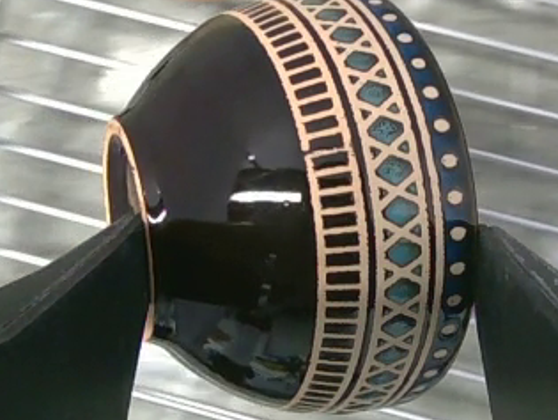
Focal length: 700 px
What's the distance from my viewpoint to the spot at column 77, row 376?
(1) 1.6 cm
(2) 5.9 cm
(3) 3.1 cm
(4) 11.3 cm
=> 4
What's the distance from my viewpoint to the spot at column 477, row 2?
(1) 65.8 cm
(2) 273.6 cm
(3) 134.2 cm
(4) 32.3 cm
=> 4
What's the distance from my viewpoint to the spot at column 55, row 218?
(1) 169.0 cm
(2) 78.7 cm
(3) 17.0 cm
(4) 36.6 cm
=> 4
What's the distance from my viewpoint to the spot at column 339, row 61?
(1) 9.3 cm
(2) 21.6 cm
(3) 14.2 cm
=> 3
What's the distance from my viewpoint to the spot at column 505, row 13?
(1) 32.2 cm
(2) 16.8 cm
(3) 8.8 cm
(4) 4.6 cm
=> 1
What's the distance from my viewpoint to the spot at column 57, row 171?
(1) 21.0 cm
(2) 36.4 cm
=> 2
